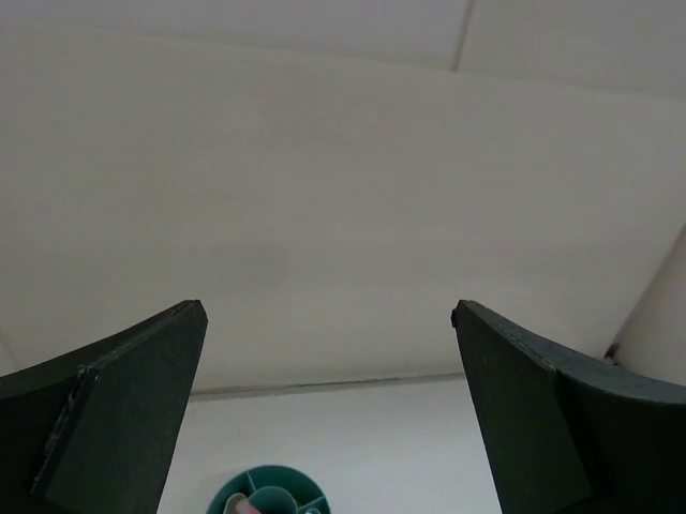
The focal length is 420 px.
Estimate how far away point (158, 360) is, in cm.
11.3
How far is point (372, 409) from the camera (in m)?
0.76
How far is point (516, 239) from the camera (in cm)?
71.7
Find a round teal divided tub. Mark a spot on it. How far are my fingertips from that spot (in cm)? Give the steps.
Where the fingertips would meet: pixel (329, 308), depth ≈ 14.9 cm
Round teal divided tub: pixel (277, 489), depth ≈ 49.0 cm
Ahead = object depth - fingertip depth = 49.0 - 14.9 = 34.1 cm
Right of the fingertips ≈ -7.5 cm
Down from the fingertips ≈ 25.1 cm
Distance = √(ahead² + right² + down²) = √(34.1² + (-7.5)² + 25.1²) = 43.0 cm
